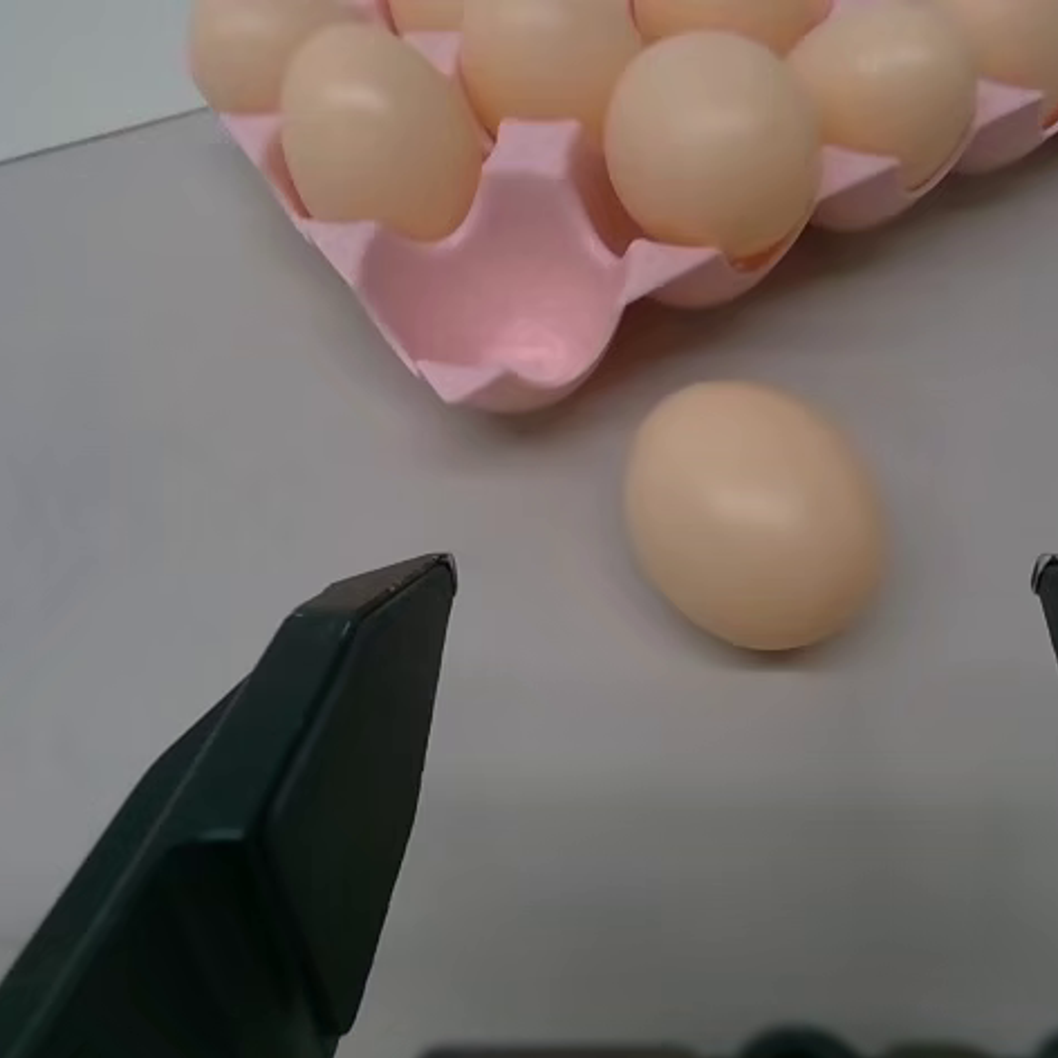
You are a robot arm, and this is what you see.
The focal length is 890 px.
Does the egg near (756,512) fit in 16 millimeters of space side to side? no
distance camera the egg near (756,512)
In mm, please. 133 millimeters
